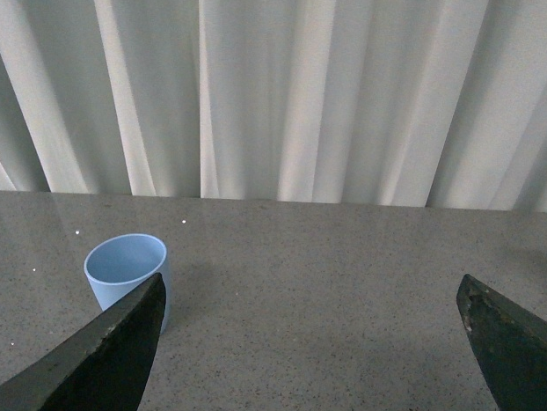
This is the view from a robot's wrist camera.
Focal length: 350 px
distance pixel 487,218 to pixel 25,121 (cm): 84.7
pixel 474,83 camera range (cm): 55.2
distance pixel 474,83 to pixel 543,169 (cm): 21.7
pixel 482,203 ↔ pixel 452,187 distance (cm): 6.6
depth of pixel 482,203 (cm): 65.2
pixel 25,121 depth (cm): 61.9
